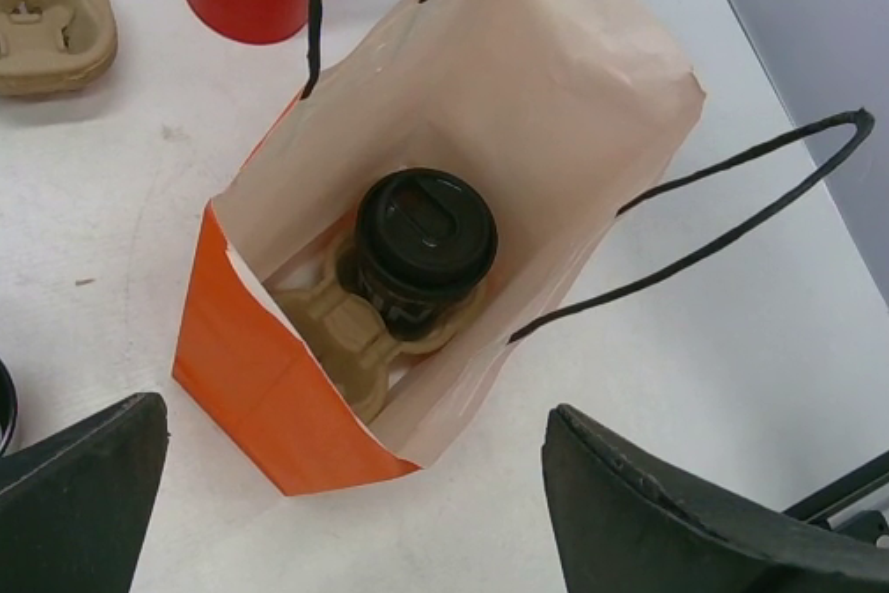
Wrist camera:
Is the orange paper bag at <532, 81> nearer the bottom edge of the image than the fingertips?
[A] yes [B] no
B
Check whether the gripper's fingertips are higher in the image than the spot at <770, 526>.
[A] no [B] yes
B
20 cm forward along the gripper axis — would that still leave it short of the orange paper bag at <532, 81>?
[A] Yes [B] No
A
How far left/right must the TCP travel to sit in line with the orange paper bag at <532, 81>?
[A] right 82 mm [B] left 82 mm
A
